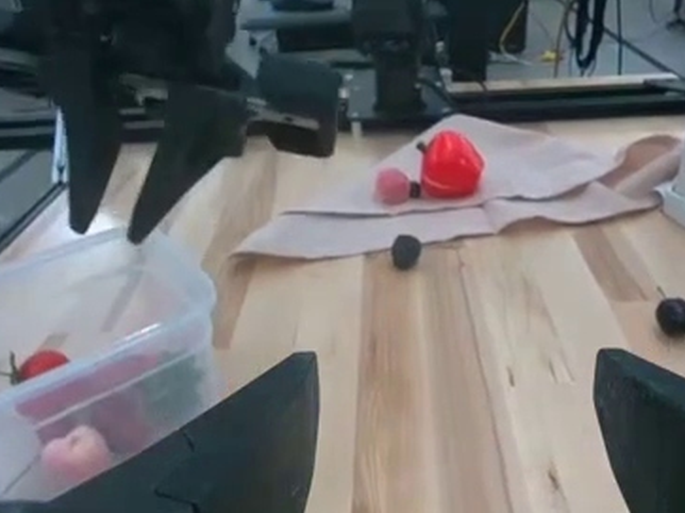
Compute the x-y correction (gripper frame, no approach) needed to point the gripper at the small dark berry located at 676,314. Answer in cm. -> 16.9 centimeters right, 11.2 centimeters down.
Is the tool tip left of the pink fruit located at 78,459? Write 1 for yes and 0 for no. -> 0
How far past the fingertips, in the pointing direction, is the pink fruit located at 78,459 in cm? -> 14.9 centimeters.
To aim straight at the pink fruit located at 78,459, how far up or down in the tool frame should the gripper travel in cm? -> 13.7 centimeters down.
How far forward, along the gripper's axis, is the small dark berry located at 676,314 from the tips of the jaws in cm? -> 26.5 centimeters.
